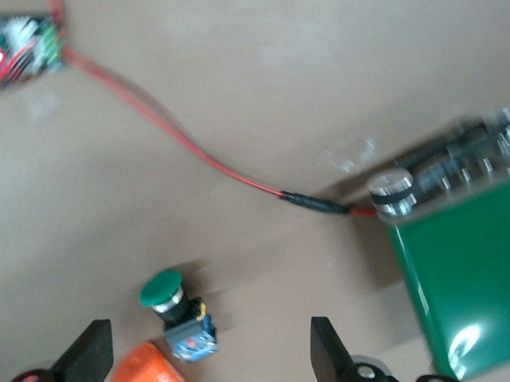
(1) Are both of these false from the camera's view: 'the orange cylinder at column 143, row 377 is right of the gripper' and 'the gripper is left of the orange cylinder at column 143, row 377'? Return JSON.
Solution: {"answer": "yes"}
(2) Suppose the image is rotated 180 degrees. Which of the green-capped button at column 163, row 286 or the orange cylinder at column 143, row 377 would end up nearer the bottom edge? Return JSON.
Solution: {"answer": "the green-capped button"}
